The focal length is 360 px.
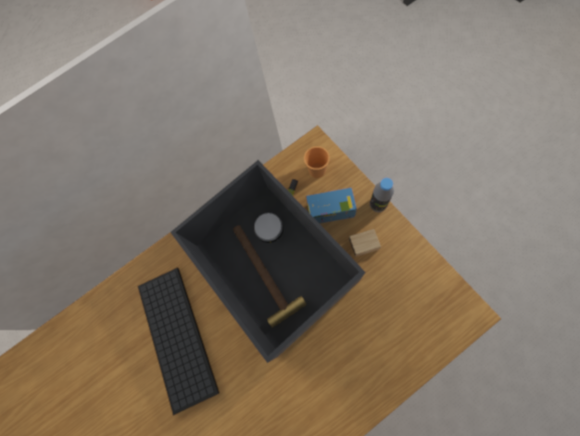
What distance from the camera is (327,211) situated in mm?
996

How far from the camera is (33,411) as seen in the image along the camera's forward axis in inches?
39.25

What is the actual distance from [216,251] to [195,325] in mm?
210

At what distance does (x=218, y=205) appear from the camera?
97.8 cm

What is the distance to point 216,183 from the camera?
5.814ft

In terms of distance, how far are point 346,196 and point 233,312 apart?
431 mm

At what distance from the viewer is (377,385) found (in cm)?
93.8

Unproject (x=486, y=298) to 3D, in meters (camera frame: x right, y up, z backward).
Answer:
(0.883, -0.358, -1.688)

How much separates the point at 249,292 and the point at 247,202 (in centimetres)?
26.8

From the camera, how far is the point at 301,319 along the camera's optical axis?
996 mm

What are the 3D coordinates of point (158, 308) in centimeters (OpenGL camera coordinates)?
(-37.4, -25.7, -102.7)

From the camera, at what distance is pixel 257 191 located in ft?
3.57

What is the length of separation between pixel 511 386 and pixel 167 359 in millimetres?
1421

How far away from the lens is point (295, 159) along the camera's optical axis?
3.729 feet
